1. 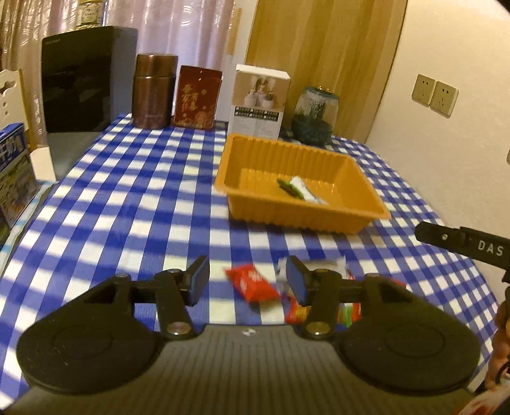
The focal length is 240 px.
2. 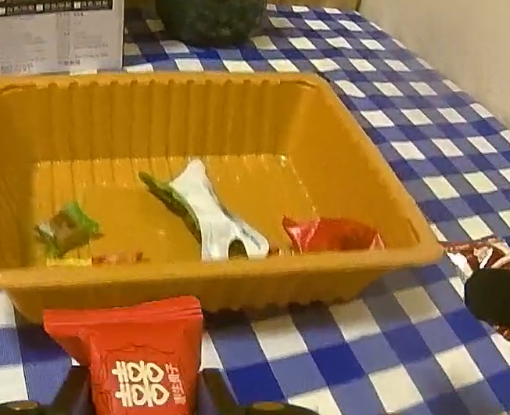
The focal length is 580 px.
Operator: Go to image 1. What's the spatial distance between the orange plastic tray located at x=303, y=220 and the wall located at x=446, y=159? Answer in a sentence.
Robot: The orange plastic tray located at x=303, y=220 and the wall located at x=446, y=159 are 488 mm apart.
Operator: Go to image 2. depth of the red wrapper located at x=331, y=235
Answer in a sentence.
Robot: From the look of it, the red wrapper located at x=331, y=235 is 364 mm from the camera.
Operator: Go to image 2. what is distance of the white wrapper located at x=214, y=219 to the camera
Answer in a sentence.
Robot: The image puts the white wrapper located at x=214, y=219 at a depth of 383 mm.
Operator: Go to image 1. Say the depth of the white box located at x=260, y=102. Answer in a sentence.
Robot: The white box located at x=260, y=102 is at a depth of 543 mm.
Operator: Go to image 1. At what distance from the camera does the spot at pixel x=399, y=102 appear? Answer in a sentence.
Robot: From the lens, the spot at pixel x=399, y=102 is about 627 mm away.
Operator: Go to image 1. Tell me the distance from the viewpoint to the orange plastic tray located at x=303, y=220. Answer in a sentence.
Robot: Measured from the camera, the orange plastic tray located at x=303, y=220 is 348 mm away.
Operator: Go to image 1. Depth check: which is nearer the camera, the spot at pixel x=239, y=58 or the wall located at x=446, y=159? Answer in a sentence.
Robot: For the spot at pixel x=239, y=58 versus the wall located at x=446, y=159, closer to the camera is the wall located at x=446, y=159.
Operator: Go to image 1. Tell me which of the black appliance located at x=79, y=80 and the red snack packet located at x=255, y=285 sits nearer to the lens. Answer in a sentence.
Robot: Between the red snack packet located at x=255, y=285 and the black appliance located at x=79, y=80, the nearer to the camera turns out to be the red snack packet.
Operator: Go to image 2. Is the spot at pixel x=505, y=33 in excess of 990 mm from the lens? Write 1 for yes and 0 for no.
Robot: 0
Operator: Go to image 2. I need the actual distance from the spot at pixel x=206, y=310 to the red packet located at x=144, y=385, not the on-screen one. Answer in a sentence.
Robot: A string stretched from the spot at pixel x=206, y=310 to the red packet located at x=144, y=385 would measure 213 mm.
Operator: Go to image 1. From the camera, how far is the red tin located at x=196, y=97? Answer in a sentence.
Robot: The depth of the red tin located at x=196, y=97 is 548 mm.
